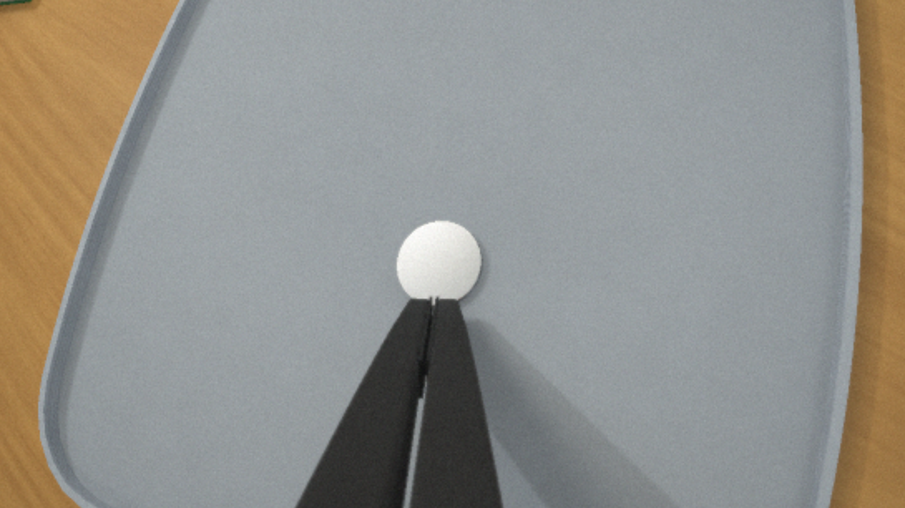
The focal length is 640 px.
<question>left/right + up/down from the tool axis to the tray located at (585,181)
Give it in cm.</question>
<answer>right by 4.1 centimetres / up by 3.2 centimetres</answer>
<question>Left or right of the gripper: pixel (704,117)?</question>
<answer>right</answer>
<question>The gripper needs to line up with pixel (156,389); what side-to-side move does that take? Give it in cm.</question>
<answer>left by 9.2 centimetres</answer>
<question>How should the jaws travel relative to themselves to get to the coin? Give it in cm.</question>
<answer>right by 0.1 centimetres / up by 1.1 centimetres / forward by 1.1 centimetres</answer>
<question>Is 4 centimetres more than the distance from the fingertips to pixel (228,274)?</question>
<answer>nope</answer>
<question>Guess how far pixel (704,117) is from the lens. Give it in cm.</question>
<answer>17.3 centimetres</answer>
